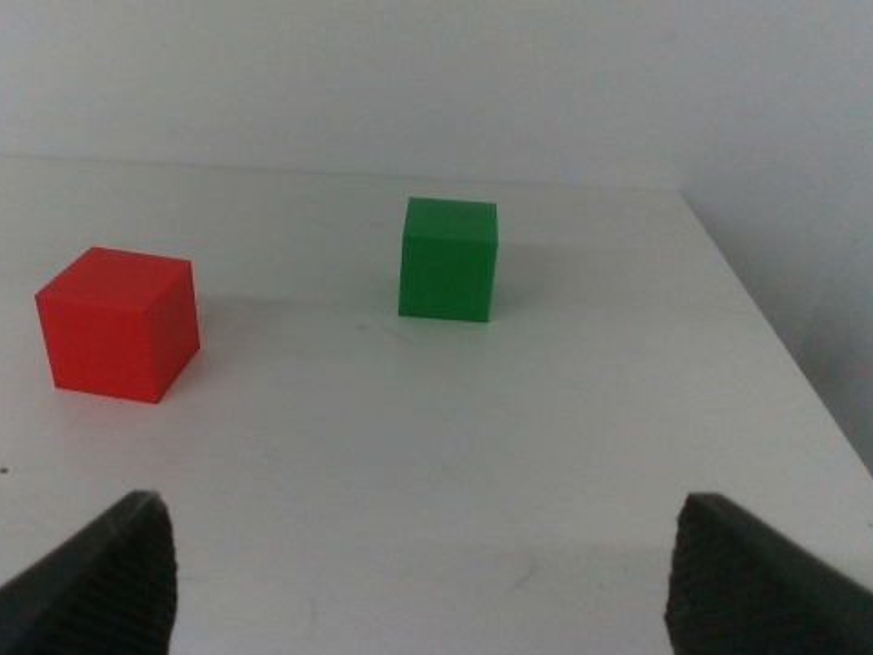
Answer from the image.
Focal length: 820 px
the red cube at (120, 322) left-right relation to gripper:
Left.
tool tip to the green cube at (448, 259):
327 millimetres.
remaining TCP advance to the red cube at (120, 322):
243 millimetres.
